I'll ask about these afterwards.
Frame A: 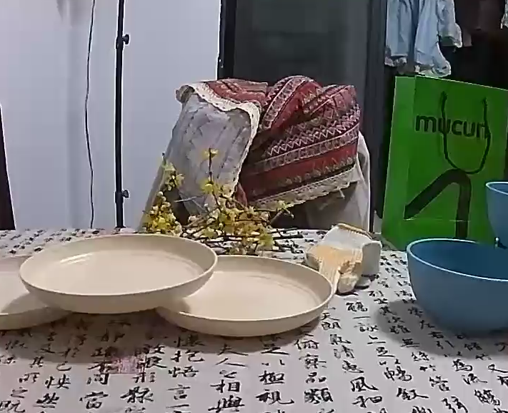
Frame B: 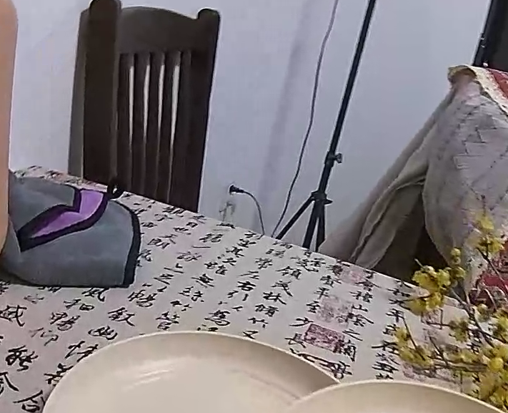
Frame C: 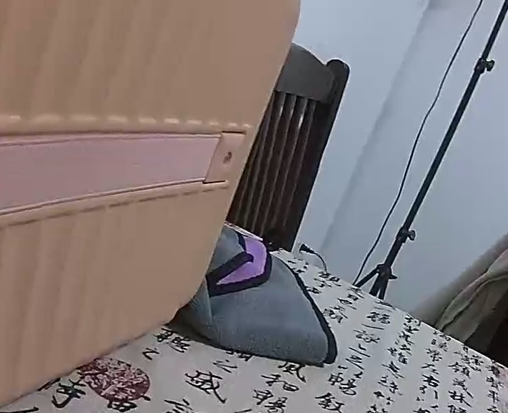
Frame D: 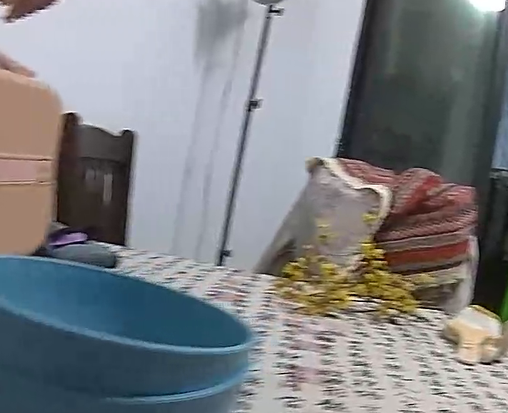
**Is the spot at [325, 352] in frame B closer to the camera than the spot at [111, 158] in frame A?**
Yes

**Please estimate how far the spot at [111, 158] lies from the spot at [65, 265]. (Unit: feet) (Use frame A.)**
5.0 ft

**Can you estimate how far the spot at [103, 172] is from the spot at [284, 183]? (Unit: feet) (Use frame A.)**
3.1 ft

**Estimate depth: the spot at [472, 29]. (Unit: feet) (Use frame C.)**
5.0 ft

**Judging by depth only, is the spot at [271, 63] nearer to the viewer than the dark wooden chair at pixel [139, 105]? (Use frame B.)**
No

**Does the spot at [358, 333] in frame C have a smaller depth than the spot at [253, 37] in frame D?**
Yes

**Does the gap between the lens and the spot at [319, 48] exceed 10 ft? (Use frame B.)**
No

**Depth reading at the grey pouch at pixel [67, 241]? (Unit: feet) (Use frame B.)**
1.5 ft

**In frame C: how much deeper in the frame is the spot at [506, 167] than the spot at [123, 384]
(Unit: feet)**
4.4 ft

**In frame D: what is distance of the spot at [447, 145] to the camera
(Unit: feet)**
7.6 ft

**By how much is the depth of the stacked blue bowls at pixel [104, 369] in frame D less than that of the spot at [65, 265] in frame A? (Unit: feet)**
1.2 ft

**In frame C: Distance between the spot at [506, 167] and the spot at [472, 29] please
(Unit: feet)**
1.5 ft

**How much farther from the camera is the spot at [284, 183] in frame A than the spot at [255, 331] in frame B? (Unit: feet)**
3.1 ft

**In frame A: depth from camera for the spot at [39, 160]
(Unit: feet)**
5.8 ft

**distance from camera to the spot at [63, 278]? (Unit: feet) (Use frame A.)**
1.8 ft

